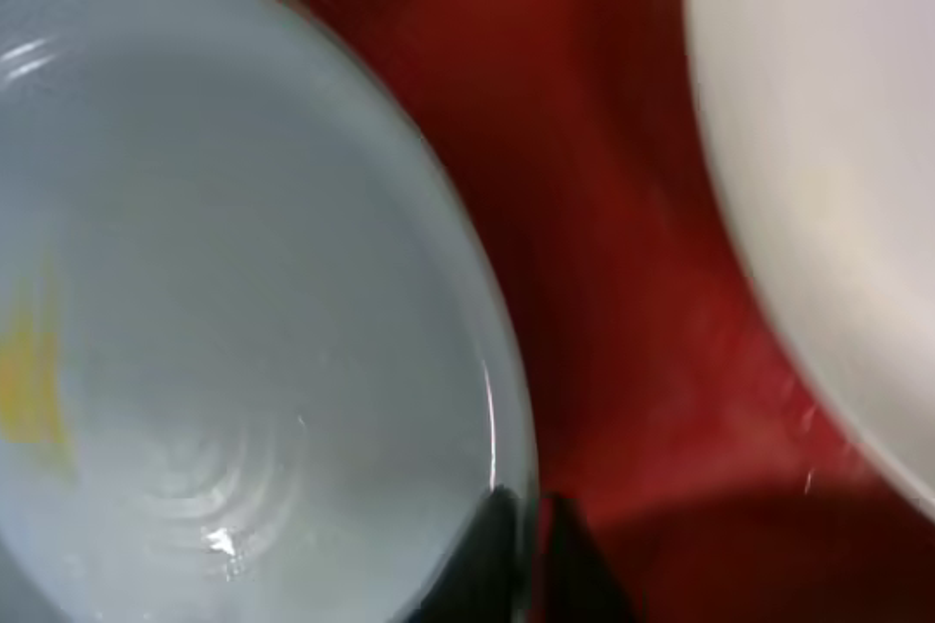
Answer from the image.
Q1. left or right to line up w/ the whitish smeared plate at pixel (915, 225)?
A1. Right.

